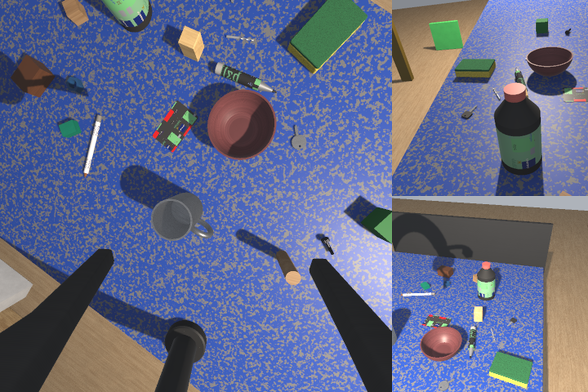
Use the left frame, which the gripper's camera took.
What move in the plane at right angles to the fingers makes the tool tip face the marker near (242, 77) head-on? Answer in a sentence.
I'd say 1.7 inches right and 3.8 inches up.

find the forward offset of the cylinder near (288, 268) from the fingertips along the gripper's axis
Tell me briefly.
About 6.6 inches.

Along the approach direction, how far must the gripper still advance to reach the bowl near (242, 124)? Tell me briefly.
12.9 inches.

What direction, left or right, puts the gripper in line with the cylinder near (288, 268)? Tell me briefly.
right

fingers to the key near (298, 140) how far
Tell me briefly.
Around 13.5 inches, I'd say.

